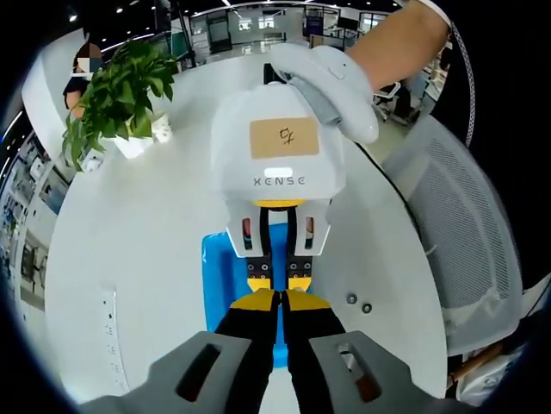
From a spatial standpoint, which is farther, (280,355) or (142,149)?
(142,149)

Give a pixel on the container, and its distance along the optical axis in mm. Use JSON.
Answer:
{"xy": [214, 277], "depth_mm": 213}

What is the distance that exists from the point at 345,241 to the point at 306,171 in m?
0.23

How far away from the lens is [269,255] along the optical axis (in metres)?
0.15

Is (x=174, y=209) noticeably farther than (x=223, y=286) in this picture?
Yes

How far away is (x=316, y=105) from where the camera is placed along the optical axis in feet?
0.21

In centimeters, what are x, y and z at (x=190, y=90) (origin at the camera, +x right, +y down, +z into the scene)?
(-42.8, -56.8, 66.9)

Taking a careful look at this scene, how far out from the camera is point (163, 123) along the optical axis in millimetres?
386

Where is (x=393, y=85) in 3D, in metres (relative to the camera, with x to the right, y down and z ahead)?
(1.238, -1.315, 1.341)

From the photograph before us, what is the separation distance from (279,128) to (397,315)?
28.5 cm

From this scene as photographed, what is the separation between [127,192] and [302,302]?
0.47m

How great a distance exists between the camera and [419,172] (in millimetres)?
283

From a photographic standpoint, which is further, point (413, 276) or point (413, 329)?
point (413, 276)

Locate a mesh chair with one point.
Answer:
(465, 224)

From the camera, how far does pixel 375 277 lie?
0.745 ft

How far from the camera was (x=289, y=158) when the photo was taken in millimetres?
64

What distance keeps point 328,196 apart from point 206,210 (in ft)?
0.88

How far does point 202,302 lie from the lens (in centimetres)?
21.7

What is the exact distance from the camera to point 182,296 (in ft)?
0.72
